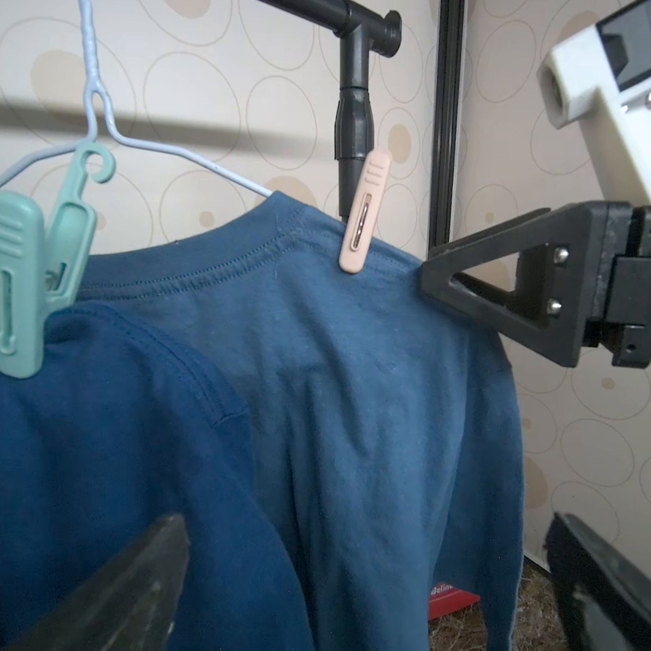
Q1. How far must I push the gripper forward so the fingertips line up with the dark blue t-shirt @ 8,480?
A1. Approximately 23 millimetres

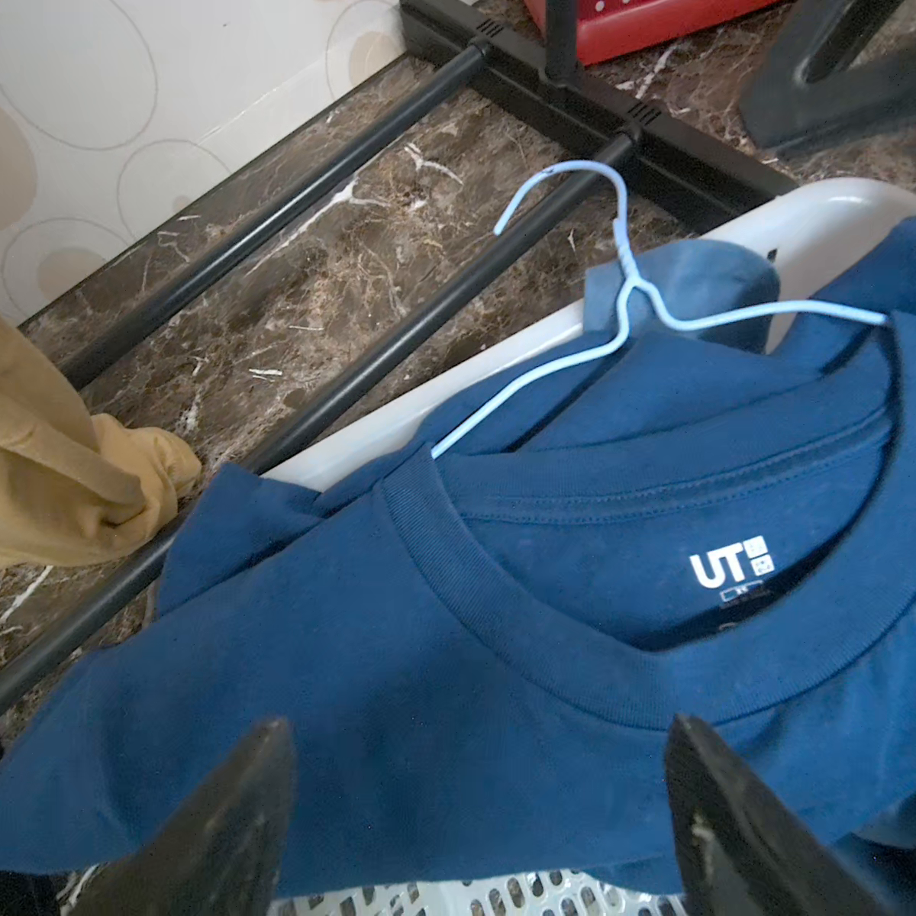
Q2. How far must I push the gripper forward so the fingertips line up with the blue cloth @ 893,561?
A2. Approximately 53 millimetres

